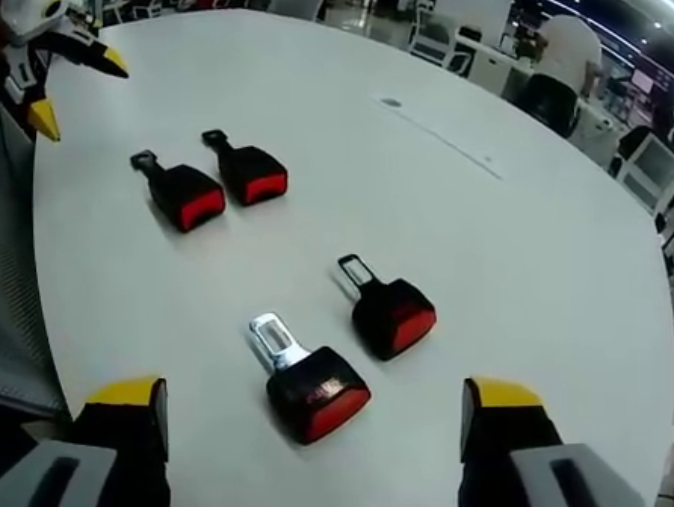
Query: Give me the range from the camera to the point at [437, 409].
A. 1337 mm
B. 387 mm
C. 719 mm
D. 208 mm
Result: D
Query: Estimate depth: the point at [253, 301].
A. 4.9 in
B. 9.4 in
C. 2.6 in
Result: B
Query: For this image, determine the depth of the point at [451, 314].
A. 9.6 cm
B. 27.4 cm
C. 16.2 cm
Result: B
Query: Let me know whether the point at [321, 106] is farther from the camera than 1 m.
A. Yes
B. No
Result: B
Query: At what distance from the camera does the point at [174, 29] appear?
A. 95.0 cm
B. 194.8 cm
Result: A
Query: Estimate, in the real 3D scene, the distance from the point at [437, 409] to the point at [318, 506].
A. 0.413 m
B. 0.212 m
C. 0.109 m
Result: C
